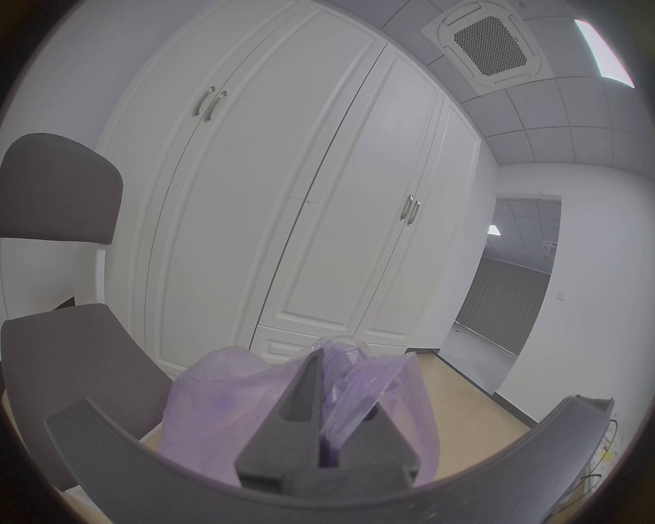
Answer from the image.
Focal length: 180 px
[INFO] viewer distance to the spot at pixel 288,126 (cm): 45
[INFO] viewer distance to the spot at pixel 277,281 (cm): 56
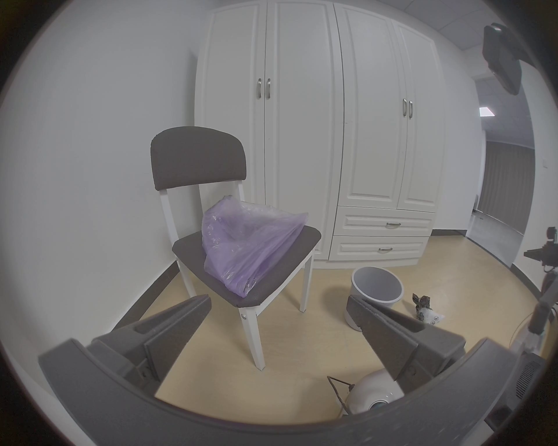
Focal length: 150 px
[INFO] viewer distance to the spot at pixel 363,192 (cm): 76
[INFO] viewer distance to the spot at pixel 243,358 (cm): 45
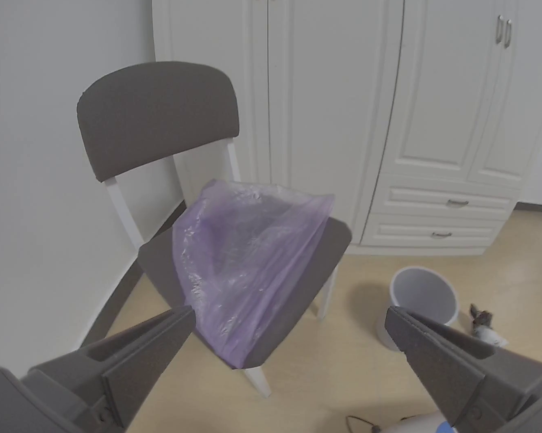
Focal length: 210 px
[INFO] viewer distance to the spot at pixel 381,282 (cm): 83
[INFO] viewer distance to the spot at pixel 459,125 (cm): 53
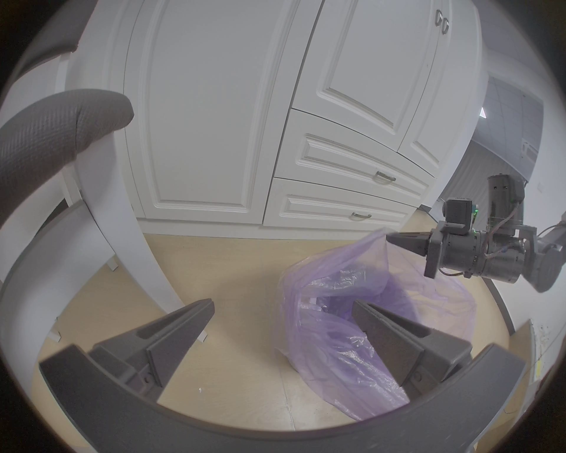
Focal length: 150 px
[INFO] viewer distance to the spot at pixel 253,267 (cm): 49
[INFO] viewer distance to the spot at pixel 167,208 (cm): 40
